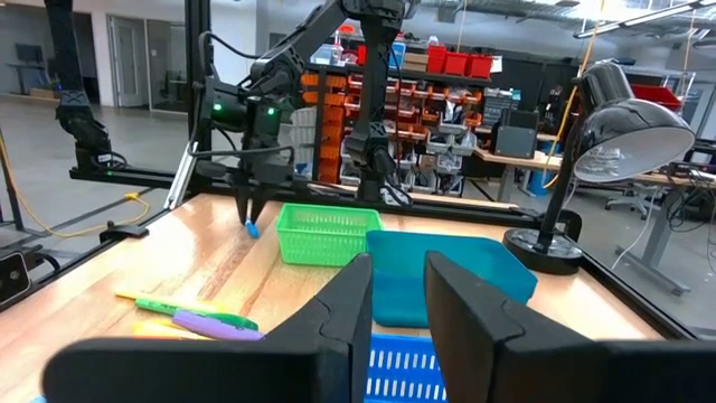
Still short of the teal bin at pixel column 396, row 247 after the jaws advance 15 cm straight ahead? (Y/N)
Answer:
Y
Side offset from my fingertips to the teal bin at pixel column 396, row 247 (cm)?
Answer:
Looks like 3.9 cm to the right.
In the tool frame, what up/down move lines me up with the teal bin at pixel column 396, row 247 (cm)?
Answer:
It's 17.5 cm down.
